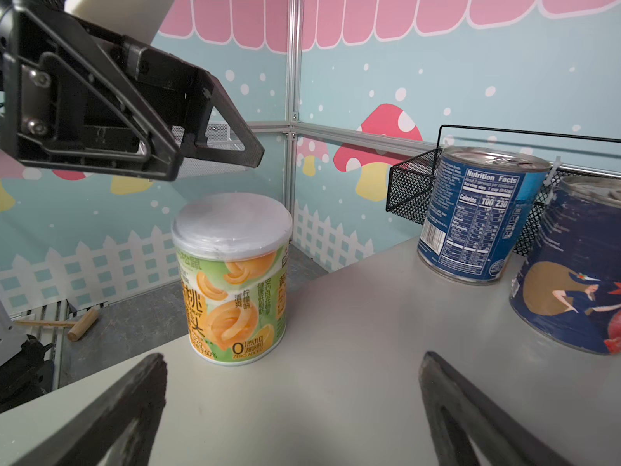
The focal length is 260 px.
quick check: the dark blue can near (486, 186) left or right of the tool tip
Right
Going 0.1m along the direction the fingers point: short of the dark blue can near (486, 186) still?
Yes
Measure how far the dark blue can near (486, 186) sits above or below the gripper's centerline in the wrist view.
Up: 0.012m
